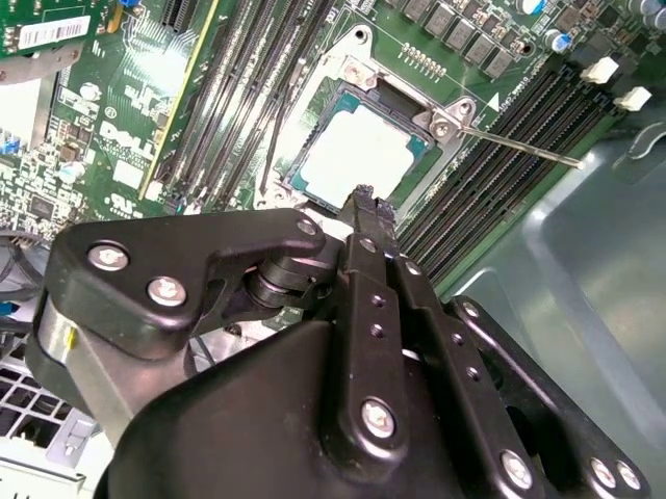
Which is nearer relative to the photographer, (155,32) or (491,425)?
(491,425)

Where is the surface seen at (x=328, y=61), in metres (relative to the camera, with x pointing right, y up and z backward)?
(-0.001, 0.078, -0.174)

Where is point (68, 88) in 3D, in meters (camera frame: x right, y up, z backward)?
(-0.120, 0.072, -0.186)

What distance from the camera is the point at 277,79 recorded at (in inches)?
7.03

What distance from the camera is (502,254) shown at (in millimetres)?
219

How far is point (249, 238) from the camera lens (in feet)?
0.316

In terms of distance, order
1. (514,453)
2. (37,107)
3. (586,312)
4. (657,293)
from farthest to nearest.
(37,107), (586,312), (657,293), (514,453)

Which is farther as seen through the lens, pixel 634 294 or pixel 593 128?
pixel 593 128

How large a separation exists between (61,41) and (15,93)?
0.065m

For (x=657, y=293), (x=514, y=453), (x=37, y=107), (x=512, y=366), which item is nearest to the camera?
(x=514, y=453)

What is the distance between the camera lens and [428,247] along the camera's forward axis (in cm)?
22.6

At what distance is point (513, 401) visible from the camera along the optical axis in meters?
0.102

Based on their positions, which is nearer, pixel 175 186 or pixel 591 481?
pixel 591 481

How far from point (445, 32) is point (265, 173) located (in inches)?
3.92

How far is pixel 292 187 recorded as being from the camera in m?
0.206

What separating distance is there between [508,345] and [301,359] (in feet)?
0.206

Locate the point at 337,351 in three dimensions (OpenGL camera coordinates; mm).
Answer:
(1, -19, -76)

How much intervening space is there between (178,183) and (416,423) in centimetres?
16.9

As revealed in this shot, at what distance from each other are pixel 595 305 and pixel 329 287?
0.113m

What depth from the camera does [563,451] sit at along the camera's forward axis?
8.4 centimetres

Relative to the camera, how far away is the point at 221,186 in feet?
0.682

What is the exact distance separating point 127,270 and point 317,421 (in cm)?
4.0

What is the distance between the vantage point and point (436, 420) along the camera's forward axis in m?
0.077
